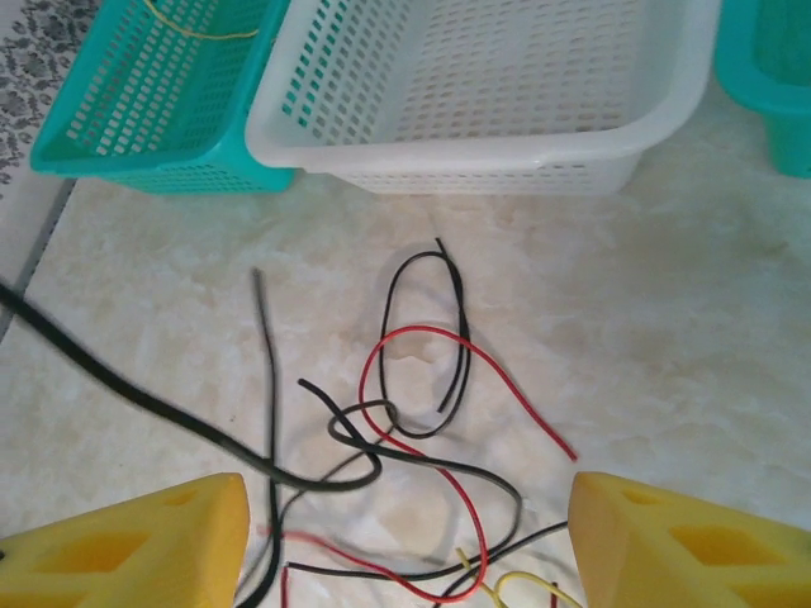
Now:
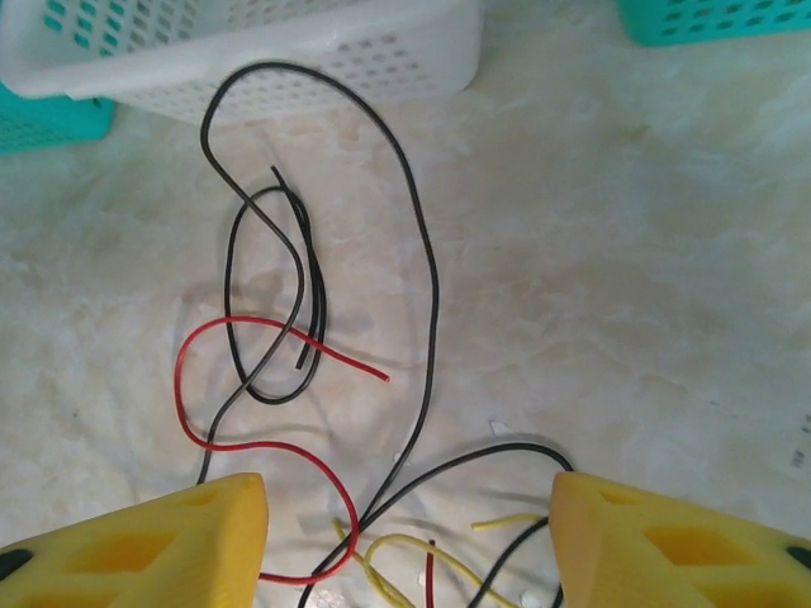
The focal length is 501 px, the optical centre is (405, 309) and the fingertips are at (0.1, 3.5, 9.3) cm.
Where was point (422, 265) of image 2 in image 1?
[563, 337]
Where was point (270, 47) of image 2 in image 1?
[481, 160]
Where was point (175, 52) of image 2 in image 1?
[399, 151]
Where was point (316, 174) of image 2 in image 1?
[472, 246]
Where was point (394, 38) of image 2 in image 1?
[583, 166]
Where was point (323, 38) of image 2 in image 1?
[528, 160]
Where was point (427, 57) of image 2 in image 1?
[599, 172]
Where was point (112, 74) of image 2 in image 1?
[344, 159]
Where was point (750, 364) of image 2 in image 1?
out of view
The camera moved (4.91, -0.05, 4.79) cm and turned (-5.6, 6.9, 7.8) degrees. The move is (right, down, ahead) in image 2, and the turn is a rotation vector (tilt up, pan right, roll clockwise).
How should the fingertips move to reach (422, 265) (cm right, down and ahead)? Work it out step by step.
In image 1: (563, 337)
Lens distortion: small
With the camera's turn undone = (563, 337) rotated by (5.6, -6.9, -7.8) degrees = (498, 271)
Parallax in x = 498 - 422 = 76 px
Pixels from centre = 498 - 405 = 93 px
Depth = (focal length * move right - pixels from centre * move ahead) / parallax = (501 * 4.91 - 93 * 4.79) / 76 = (2459.91 - 445.47) / 76 = 2014.44 / 76 = 26.5 cm
Right of the camera = (x - centre x) * depth / focal length = (422 - 405) * 26.5 / 501 = 0.9 cm
Down from the camera = (y - centre y) * depth / focal length = (265 - 309) * 26.5 / 501 = -2.3 cm
From the fingertips = (right, down, depth) - fingertips = (0.9, -2.3, 26.5) - (0.1, 3.5, 9.3) = (0.8, -5.8, 17.2) cm
Between the fingers? no
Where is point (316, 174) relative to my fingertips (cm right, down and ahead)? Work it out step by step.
In image 1: (472, 246)
Lens distortion: small
With the camera's turn undone = (472, 246) rotated by (5.6, -6.9, -7.8) degrees = (399, 192)
Parallax in x = 399 - 316 = 83 px
Pixels from centre = 399 - 405 = -6 px
Depth = (focal length * move right - pixels from centre * move ahead) / parallax = (501 * 4.91 - (-6) * 4.79) / 83 = (2459.91 - (-28.74)) / 83 = 2488.65 / 83 = 30.0 cm
Right of the camera = (x - centre x) * depth / focal length = (316 - 405) * 30.0 / 501 = -5.3 cm
Down from the camera = (y - centre y) * depth / focal length = (174 - 309) * 30.0 / 501 = -8.1 cm
From the fingertips = (right, down, depth) - fingertips = (-5.3, -8.1, 30.0) - (0.1, 3.5, 9.3) = (-5.4, -11.6, 20.7) cm
Between the fingers? no
